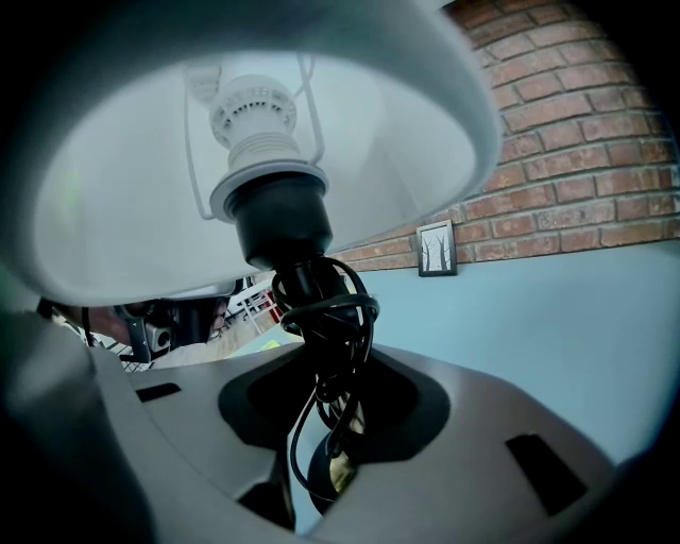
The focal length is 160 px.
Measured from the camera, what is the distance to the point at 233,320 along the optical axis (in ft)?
10.296

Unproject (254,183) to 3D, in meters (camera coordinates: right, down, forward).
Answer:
(-0.046, -0.046, 0.074)

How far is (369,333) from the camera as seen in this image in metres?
0.092

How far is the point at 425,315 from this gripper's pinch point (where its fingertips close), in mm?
286

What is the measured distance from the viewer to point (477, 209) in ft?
1.074

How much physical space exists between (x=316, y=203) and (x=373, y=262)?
24.19 inches

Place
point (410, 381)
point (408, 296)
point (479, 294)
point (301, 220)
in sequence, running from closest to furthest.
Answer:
point (410, 381) → point (301, 220) → point (479, 294) → point (408, 296)

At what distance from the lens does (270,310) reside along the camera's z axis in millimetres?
2330

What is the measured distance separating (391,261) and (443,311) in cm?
33.4

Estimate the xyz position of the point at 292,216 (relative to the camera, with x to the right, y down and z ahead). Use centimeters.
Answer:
(-2.5, -2.7, 7.9)

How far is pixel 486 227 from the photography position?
329 millimetres

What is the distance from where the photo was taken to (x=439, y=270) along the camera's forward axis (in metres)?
0.411

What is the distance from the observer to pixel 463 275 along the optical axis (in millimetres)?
362

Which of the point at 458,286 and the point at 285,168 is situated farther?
the point at 458,286

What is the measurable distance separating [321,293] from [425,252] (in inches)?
17.56

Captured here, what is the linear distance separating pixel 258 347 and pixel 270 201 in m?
0.499

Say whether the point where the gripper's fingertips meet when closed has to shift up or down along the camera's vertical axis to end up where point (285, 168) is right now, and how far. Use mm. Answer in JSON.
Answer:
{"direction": "up", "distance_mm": 106}

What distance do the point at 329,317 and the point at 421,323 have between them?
285 millimetres

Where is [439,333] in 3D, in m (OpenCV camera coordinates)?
(0.181, 0.119, 0.256)

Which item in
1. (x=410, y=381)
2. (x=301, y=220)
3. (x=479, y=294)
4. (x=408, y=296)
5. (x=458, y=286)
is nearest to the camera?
(x=410, y=381)

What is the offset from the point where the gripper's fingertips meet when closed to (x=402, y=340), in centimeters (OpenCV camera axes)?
(12.6, 8.6, 17.6)

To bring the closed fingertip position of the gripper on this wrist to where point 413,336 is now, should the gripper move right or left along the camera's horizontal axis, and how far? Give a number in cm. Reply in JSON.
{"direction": "right", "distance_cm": 14.8}

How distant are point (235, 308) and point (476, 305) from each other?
3.948 m

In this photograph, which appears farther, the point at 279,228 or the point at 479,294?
the point at 479,294

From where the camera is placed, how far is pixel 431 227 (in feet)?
1.411

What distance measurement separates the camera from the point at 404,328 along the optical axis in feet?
1.013
